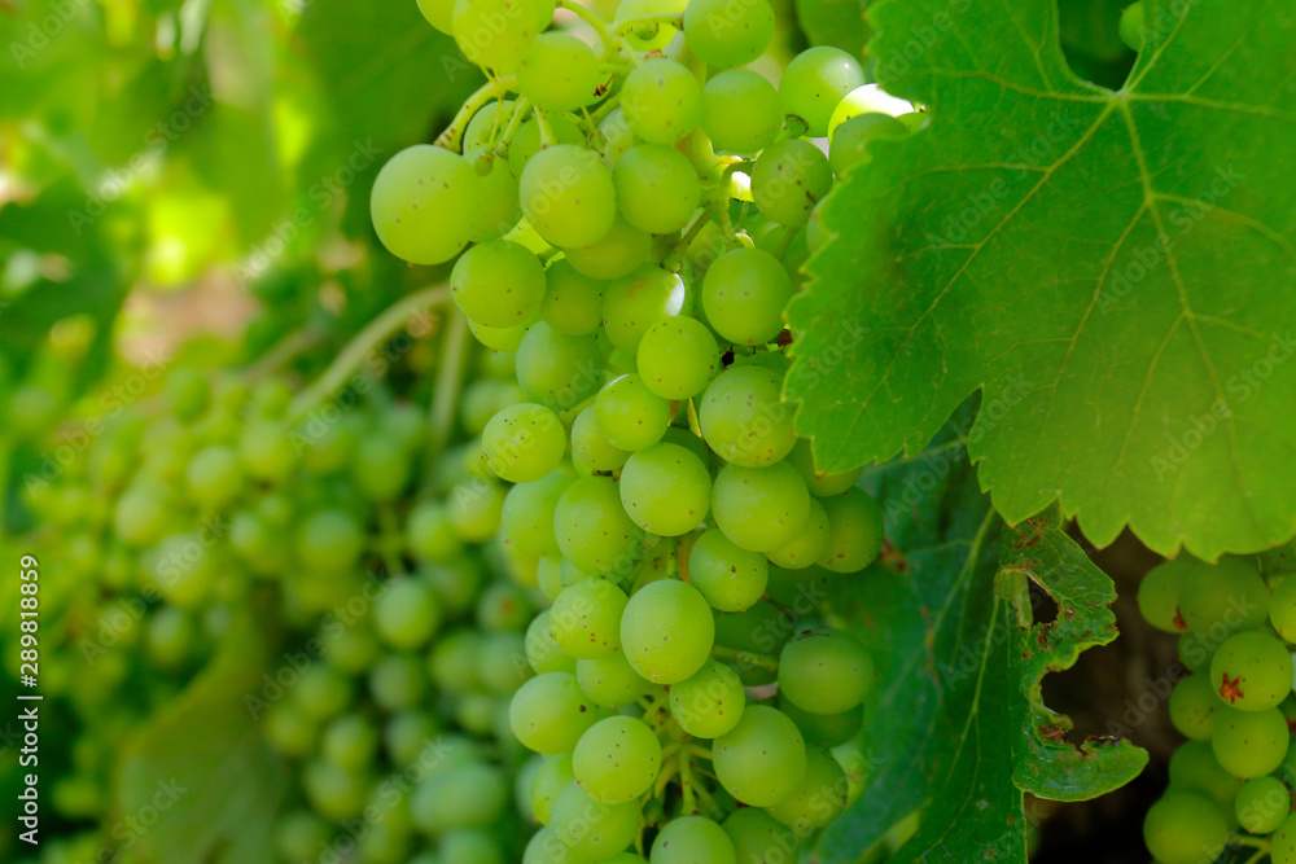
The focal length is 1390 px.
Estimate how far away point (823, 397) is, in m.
0.143
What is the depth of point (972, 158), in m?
0.148
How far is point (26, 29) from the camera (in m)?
0.329
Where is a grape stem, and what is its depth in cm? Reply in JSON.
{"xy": [368, 345], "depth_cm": 27.1}
